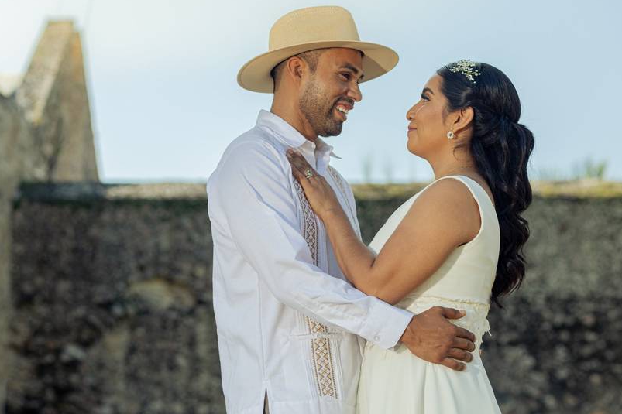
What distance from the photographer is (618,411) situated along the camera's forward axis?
8.74 metres

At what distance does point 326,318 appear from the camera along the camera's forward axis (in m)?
2.82

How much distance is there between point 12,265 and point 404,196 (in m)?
3.66

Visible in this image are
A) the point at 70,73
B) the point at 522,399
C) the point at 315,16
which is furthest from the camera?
the point at 70,73

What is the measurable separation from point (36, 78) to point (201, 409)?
4.03 m

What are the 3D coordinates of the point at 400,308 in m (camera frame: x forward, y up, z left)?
(2.97, -0.30, -0.27)

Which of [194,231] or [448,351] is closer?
[448,351]

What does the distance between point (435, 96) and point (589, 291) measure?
6.23 m

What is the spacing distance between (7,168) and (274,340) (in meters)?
6.71

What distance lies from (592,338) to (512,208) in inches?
243

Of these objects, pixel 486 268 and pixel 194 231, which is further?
pixel 194 231

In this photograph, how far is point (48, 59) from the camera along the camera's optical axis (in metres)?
10.8

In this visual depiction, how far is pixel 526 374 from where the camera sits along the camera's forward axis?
8.85m

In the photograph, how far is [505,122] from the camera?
10.4ft

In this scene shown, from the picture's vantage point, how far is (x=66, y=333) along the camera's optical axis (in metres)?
8.99

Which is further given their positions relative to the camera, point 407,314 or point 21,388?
point 21,388

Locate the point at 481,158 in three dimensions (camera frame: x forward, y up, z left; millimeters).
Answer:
(3153, 154, -539)

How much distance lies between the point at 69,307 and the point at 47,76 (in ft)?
9.04

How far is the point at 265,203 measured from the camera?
2.98 metres

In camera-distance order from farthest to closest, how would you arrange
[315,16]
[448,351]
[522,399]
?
[522,399] → [315,16] → [448,351]

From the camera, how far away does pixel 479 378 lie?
2.91m

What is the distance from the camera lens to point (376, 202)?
9.08 m

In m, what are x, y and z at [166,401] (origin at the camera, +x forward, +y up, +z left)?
(8.79, -1.72, 1.28)
